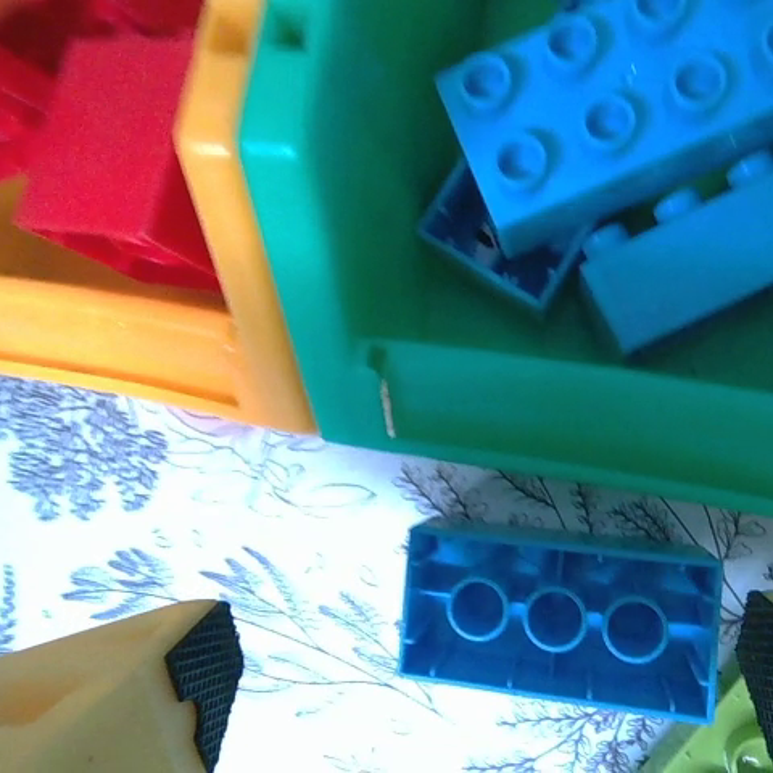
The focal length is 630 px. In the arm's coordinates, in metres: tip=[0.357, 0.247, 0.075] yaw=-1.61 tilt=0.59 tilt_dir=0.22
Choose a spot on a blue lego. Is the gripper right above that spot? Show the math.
Blue lego: at (558, 620)
Going straight down, the gripper lands at: (515, 584)
Error right in the picture ≈ 0.008 m
Error up in the picture ≈ -0.008 m
Picture right, in the arm's axes = (cos(yaw), sin(yaw)) = (cos(-1.61), sin(-1.61)) = (-0.039, -0.999)
Picture up, in the arm's axes = (-sin(yaw), cos(yaw)) = (0.999, -0.039)
Move = error right · picture right + error up · picture up = 0.008 · (-0.039, -0.999) + (-0.008) · (0.999, -0.039) = (-0.008, -0.008) m
New position = tip + move = (0.357, 0.247) + (-0.008, -0.008) = (0.349, 0.239) m
Length of the move = √((-0.008)² + (-0.008)²) = 0.011 m
Lined up (within 0.02 m)? 0.011 < 0.02, so yes
